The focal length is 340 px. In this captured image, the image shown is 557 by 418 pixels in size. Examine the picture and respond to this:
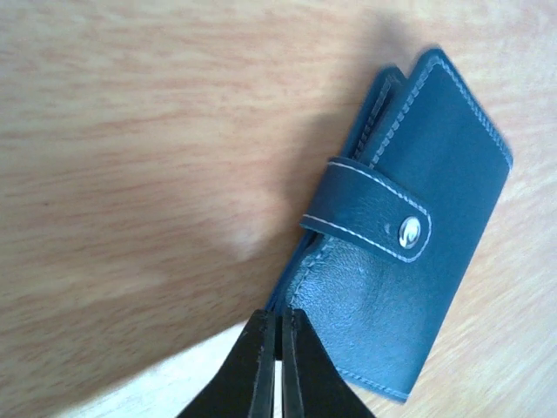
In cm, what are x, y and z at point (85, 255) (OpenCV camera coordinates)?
(-4.3, 1.1, 7.6)

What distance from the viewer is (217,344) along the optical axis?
0.099m

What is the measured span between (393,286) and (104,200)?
9.3cm

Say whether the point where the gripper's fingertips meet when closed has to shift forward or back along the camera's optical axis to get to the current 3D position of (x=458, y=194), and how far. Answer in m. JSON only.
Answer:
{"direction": "forward", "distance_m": 0.031}

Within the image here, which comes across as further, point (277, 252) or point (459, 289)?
point (459, 289)

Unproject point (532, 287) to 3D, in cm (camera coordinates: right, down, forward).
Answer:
(16.5, 5.2, 21.8)

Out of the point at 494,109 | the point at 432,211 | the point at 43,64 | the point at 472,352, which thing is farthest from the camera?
the point at 472,352

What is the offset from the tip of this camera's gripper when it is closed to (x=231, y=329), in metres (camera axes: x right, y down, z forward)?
(-0.014, 0.002, 0.005)

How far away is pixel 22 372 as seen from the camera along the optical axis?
7.3cm

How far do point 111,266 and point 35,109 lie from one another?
0.121 ft

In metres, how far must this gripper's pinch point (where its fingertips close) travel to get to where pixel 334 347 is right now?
0.026

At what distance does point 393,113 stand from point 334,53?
0.026 metres

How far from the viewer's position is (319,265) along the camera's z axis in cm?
10.1

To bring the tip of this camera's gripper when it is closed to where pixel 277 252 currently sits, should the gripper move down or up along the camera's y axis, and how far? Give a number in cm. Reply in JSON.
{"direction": "up", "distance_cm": 2.0}

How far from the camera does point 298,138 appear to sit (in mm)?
101

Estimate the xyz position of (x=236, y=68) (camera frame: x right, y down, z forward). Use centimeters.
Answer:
(-1.0, -3.5, 8.7)

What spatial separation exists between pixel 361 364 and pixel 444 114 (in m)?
0.089

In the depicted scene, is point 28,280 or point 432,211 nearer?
point 28,280

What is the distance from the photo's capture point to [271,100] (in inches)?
3.71

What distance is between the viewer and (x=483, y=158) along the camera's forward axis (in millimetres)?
131

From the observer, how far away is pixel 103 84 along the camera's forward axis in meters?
0.072

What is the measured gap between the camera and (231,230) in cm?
9.5

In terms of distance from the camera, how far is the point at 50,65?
0.067 metres

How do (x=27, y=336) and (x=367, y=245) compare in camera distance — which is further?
(x=367, y=245)

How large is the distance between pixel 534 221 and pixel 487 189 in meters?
0.096

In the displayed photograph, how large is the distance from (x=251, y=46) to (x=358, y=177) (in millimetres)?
45

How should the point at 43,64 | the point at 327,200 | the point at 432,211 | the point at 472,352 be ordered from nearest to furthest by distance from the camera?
the point at 43,64 < the point at 327,200 < the point at 432,211 < the point at 472,352
